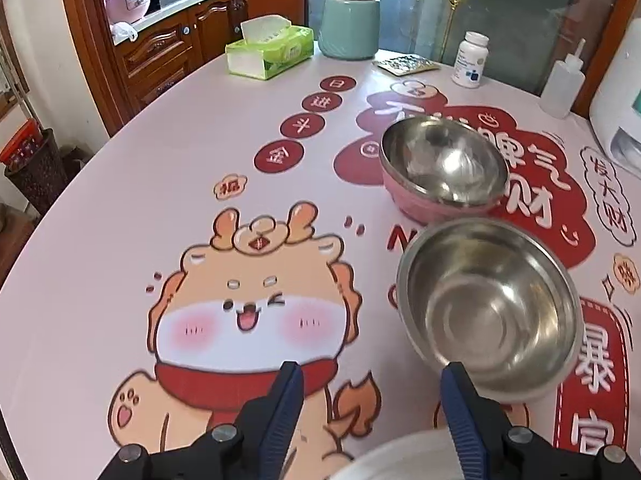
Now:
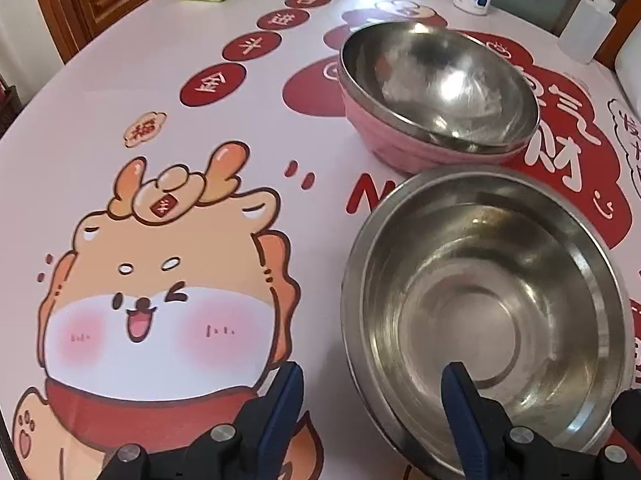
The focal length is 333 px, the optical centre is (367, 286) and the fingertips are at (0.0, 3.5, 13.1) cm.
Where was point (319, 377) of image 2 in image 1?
[377, 350]
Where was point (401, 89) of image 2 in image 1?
[419, 166]
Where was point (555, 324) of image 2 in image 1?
[530, 317]
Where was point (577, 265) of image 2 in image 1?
[540, 276]
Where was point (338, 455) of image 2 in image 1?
[391, 399]
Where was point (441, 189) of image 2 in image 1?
[448, 232]
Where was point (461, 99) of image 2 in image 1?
[458, 170]
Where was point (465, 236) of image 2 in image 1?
[466, 260]
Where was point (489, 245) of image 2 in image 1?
[482, 266]
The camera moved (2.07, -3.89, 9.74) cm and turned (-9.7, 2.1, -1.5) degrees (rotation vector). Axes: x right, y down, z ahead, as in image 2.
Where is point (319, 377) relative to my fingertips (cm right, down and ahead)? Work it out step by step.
In image 1: (377, 350)
Lens distortion: small
With the camera's turn undone = (377, 350) rotated by (9.7, -2.1, 1.5) degrees = (364, 293)
Shift in y = 293 - 377 = -84 px
Pixels from centre = 293 - 286 = 7 px
Depth = (focal length * move down - pixels from centre * move ahead) / shift = (333 * (-3.89) - 7 * 9.74) / (-84) = (-1295.37 - 68.18) / (-84) = -1363.55 / (-84) = 16.2 cm
Right of the camera ~ -2.5 cm
Down from the camera ~ 4.6 cm
From the fingertips = (right, down, depth) - fingertips = (-2.5, 4.6, 16.2) - (0.0, 3.5, 13.1) = (-2.5, 1.1, 3.1) cm
Between the fingers? no
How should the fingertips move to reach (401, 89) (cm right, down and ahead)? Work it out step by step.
In image 1: (419, 166)
Lens distortion: large, but it mostly cancels out here
With the camera's turn undone = (419, 166) rotated by (9.7, -2.1, 1.5) degrees = (414, 100)
Shift in x = 414 - 401 = 13 px
Pixels from centre = 414 - 367 = 47 px
Depth = (focal length * move right - pixels from centre * move ahead) / shift = (333 * 2.07 - 47 * 9.74) / 13 = (689.31 - 457.78) / 13 = 231.53 / 13 = 17.8 cm
Right of the camera ~ 2.1 cm
Down from the camera ~ -12.1 cm
From the fingertips = (right, down, depth) - fingertips = (2.1, -12.1, 17.8) - (0.0, 3.5, 13.1) = (2.1, -15.6, 4.7) cm
Between the fingers? no
